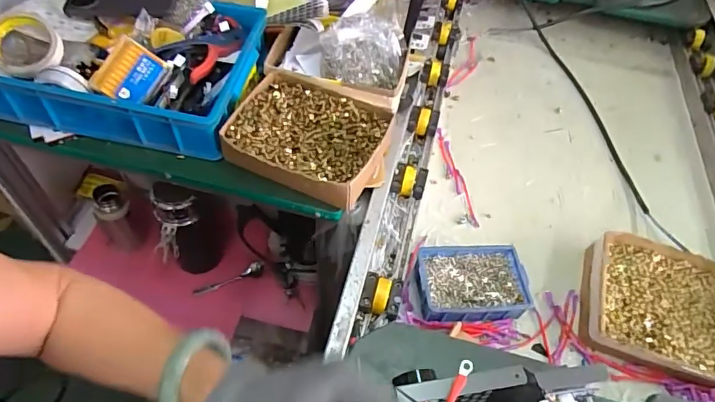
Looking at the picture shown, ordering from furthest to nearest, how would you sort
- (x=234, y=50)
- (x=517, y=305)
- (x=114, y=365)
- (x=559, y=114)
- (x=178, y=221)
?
(x=559, y=114), (x=178, y=221), (x=234, y=50), (x=517, y=305), (x=114, y=365)

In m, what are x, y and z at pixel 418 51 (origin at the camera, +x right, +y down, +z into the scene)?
(0.116, -0.287, 0.911)

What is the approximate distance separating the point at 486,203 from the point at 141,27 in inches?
24.63

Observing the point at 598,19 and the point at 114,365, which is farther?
the point at 598,19

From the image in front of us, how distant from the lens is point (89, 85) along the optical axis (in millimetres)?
662

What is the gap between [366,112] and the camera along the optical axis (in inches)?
28.31

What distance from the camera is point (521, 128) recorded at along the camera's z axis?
3.025ft

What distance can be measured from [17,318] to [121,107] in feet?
1.21

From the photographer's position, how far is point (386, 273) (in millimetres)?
655

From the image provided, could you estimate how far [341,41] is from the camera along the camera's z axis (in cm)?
74.8

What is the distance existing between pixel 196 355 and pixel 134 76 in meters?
0.48

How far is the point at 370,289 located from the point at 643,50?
0.92m

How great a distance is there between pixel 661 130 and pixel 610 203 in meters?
0.23

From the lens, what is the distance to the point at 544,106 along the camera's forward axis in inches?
37.57

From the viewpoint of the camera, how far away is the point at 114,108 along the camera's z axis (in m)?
0.64

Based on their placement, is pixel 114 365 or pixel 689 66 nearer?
pixel 114 365

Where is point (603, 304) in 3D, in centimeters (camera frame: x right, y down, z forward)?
(33.8, 14.2, 65.1)

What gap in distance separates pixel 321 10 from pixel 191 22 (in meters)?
0.21

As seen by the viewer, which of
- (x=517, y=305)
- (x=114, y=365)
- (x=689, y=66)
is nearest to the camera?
(x=114, y=365)

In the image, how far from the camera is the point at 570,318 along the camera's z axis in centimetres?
66.7

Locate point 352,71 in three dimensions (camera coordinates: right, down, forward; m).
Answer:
(-0.008, -0.208, 0.760)

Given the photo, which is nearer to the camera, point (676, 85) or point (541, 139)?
point (541, 139)

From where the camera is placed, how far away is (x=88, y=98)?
63.8 centimetres
